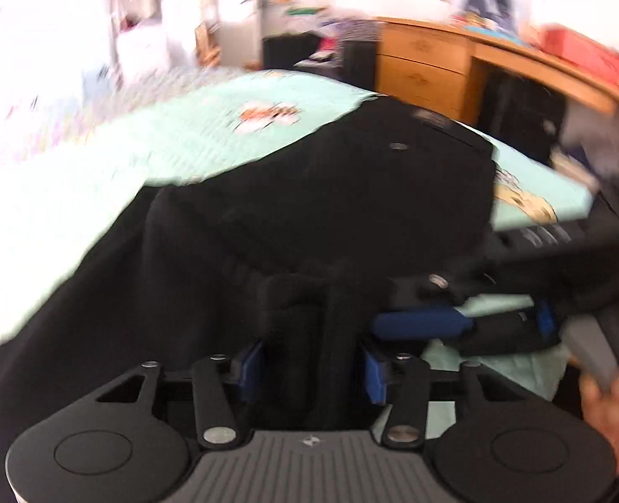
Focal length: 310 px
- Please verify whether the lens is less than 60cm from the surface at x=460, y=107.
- No
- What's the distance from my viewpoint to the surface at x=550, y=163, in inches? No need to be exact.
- Roughly 38in
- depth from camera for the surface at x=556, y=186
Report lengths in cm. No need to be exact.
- Roughly 34cm
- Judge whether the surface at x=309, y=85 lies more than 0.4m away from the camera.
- Yes
